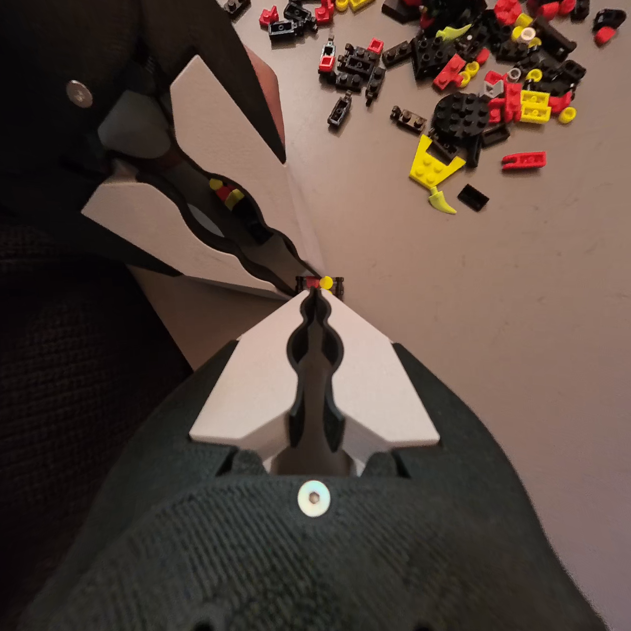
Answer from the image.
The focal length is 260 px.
(1) Which is farther out, the spot at [181, 345] or the spot at [302, 345]? Reply in plain English.
Solution: The farther one is the spot at [181, 345].
(2) quick check: the spot at [357, 398] or the spot at [513, 230] closer to cam? Reply in plain English.
Solution: The spot at [357, 398], I think.
(3) How far away does the yellow wedge plate at pixel [430, 163] sit from the point where this was shot, in centimetres? Reply in plain English.
Solution: It's about 16 centimetres away.
(4) I want the one farther from the camera, the spot at [125, 314] or the spot at [287, 238]. Reply in plain English.
Solution: The spot at [125, 314].
(5) Quick one: depth of the spot at [288, 308], in centimetres? Reply in plain English.
Solution: Roughly 11 centimetres.
(6) What is the true 3D distance from the spot at [288, 308] to the yellow wedge plate at pixel [430, 163], in centimetres? Reply in plain English.
Solution: It comes to 13 centimetres.
